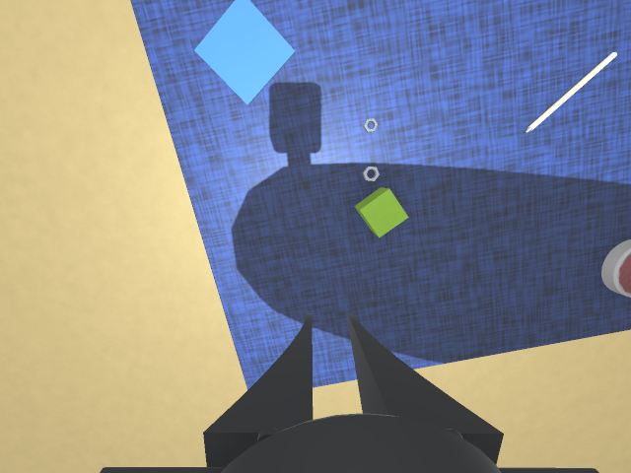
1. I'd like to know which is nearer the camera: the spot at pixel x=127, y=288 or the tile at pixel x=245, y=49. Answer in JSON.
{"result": "tile at pixel x=245, y=49"}
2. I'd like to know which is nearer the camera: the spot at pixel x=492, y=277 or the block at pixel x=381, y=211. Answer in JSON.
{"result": "block at pixel x=381, y=211"}
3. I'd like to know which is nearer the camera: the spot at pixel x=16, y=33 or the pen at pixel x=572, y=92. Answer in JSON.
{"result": "pen at pixel x=572, y=92"}
